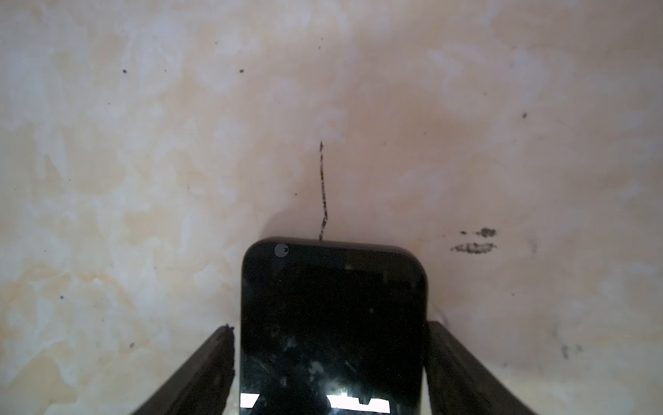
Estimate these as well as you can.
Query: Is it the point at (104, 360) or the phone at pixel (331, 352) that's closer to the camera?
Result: the phone at pixel (331, 352)
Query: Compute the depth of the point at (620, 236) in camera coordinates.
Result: 8.9 centimeters
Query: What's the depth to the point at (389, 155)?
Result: 9.8 centimeters
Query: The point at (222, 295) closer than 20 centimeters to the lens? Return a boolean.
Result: true
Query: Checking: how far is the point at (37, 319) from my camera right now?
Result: 12.7 centimeters
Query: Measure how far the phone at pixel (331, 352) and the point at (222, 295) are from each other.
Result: 5.4 centimeters
